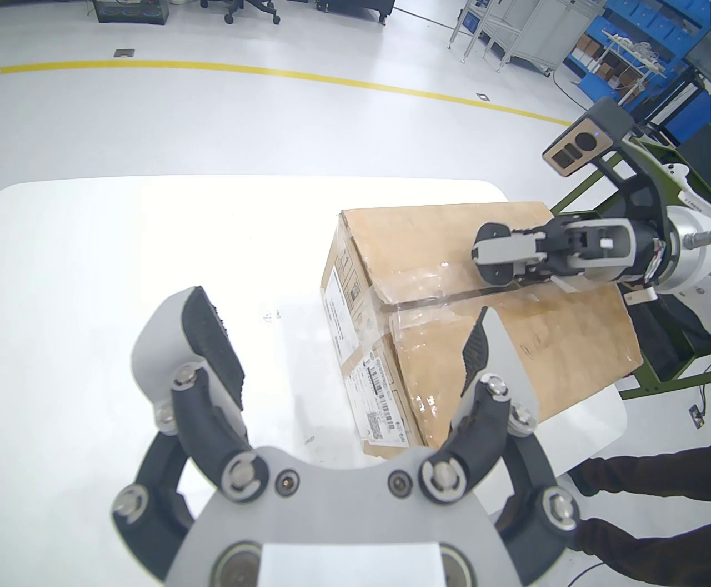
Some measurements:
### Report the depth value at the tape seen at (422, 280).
It's 0.236m away.

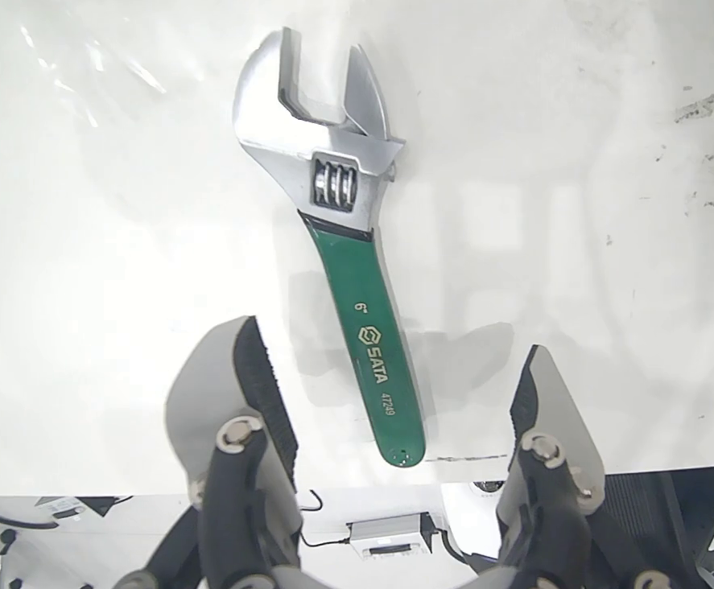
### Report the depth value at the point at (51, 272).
It's 0.146m away.

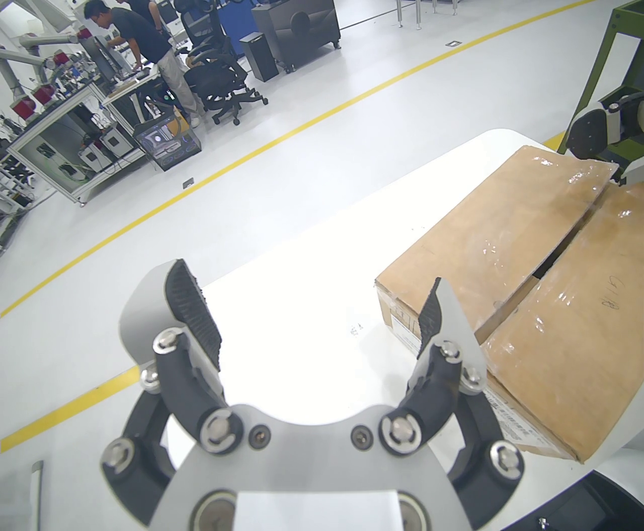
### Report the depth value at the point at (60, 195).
It's 3.184m away.

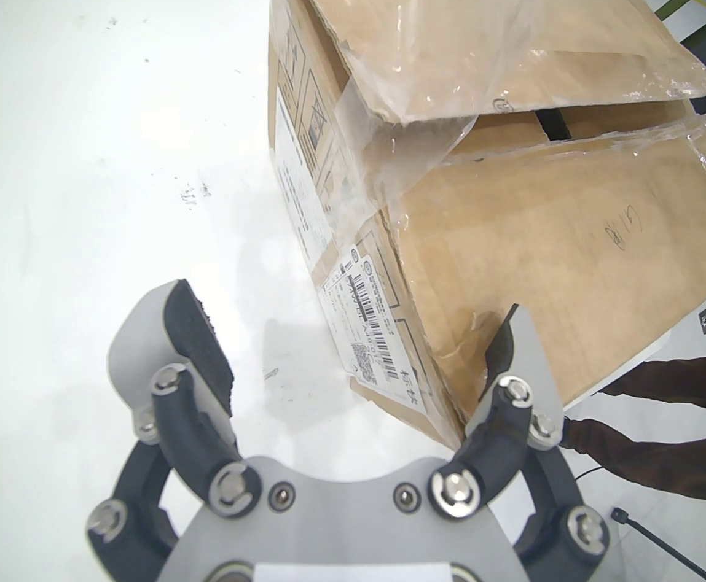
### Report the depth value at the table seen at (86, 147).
It's 0.227m away.

